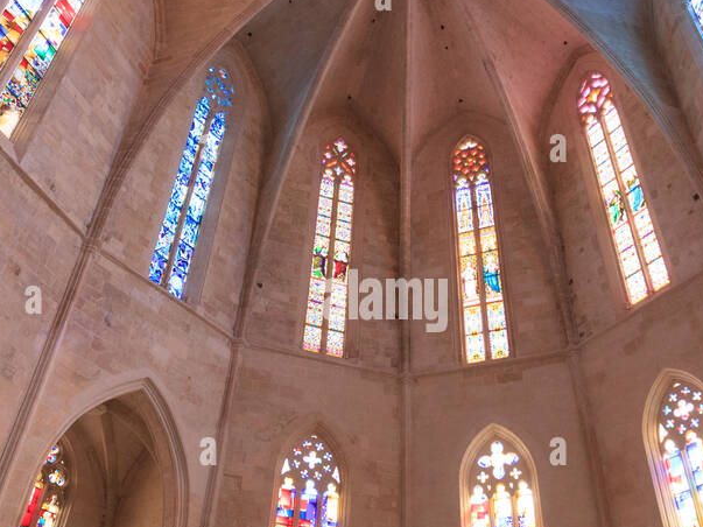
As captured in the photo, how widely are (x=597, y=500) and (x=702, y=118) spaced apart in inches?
266

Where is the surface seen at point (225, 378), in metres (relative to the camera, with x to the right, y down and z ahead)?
(-2.24, 2.09, 13.57)

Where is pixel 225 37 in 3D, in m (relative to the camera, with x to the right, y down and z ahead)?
(-2.28, -4.07, 14.72)

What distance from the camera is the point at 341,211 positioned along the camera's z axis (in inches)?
680

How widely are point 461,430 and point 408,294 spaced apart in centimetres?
353

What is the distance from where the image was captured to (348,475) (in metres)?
13.2

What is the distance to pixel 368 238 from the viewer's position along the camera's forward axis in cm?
1708

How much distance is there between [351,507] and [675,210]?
25.1 ft

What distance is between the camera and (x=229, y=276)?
14748 millimetres

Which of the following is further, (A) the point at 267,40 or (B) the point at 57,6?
(A) the point at 267,40

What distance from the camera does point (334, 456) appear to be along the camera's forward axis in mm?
13523

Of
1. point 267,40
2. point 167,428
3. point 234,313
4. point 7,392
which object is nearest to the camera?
point 7,392

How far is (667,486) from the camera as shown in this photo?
11396 millimetres

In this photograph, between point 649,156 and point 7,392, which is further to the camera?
point 649,156

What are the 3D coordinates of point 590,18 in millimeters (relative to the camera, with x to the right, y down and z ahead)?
(4680, -4702, 15292)

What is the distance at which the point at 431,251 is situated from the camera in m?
16.8

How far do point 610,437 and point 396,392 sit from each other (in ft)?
13.5

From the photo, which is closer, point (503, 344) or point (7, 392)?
point (7, 392)

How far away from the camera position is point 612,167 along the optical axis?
15222mm

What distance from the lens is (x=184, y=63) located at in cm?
1447

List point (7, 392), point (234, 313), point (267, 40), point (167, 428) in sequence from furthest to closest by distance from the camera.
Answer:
point (267, 40)
point (234, 313)
point (167, 428)
point (7, 392)

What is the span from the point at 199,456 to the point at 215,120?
285 inches

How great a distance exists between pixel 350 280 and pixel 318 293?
0.83m
